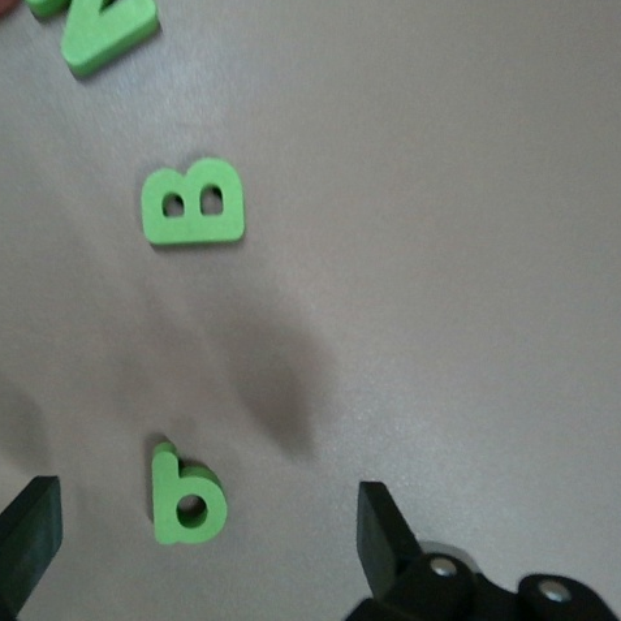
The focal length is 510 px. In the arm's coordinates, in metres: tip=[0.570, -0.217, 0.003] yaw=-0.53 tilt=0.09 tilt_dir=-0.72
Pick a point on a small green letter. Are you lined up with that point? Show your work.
Small green letter: pixel (173, 484)
Going straight down, the gripper lands at: (210, 500)
Offset right in the picture: about -0.012 m
Offset up in the picture: about 0.007 m
Picture right, in the arm's axes = (cos(yaw), sin(yaw)) = (cos(-0.53), sin(-0.53)) = (0.863, -0.506)
Picture up, in the arm's axes = (-sin(yaw), cos(yaw)) = (0.506, 0.863)
Move = offset right * picture right + offset up * picture up = -0.012 * (0.863, -0.506) + 0.007 * (0.506, 0.863) = (-0.007, 0.012) m
New position = tip + move = (0.570, -0.217) + (-0.007, 0.012) = (0.563, -0.205) m
Distance to move = sqrt((-0.007)^2 + 0.012^2) = 0.014 m
Lined up (within 0.02 m)? 0.014 < 0.02, so yes
